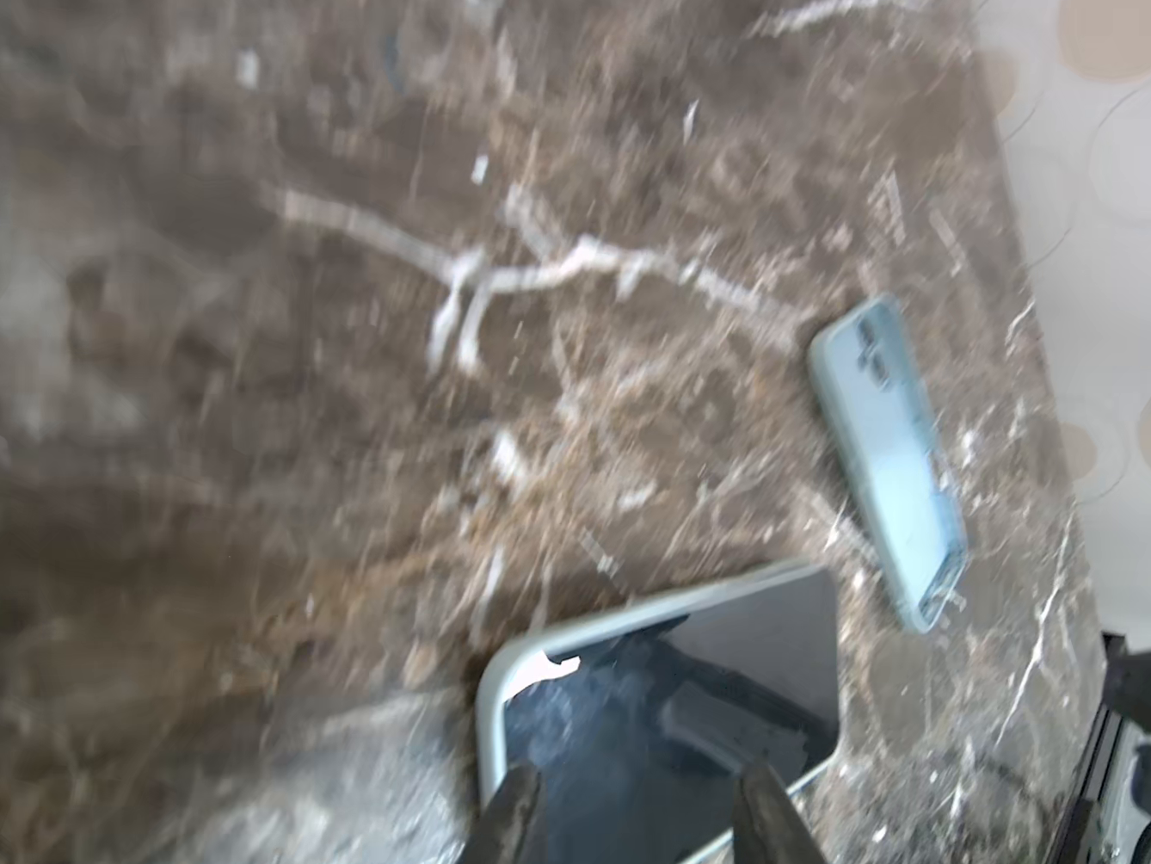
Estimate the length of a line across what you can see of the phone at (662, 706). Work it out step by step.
True size: about 7.7 cm
Endpoints: (629, 607), (711, 851)
Size in pixels = sqrt((711 - 629)^2 + (851 - 607)^2) = 257 px
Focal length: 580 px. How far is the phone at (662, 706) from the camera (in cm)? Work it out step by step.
Distance = focal length * true size / size in pixels = 580 * 7.7 / 257 = 17.4 cm
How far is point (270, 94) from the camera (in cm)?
13.0
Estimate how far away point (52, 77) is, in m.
0.107
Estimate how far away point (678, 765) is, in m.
0.172
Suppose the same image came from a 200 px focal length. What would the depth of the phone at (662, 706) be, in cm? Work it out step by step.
Distance = focal length * true size / size in pixels = 200 * 7.7 / 257 = 6.0 cm
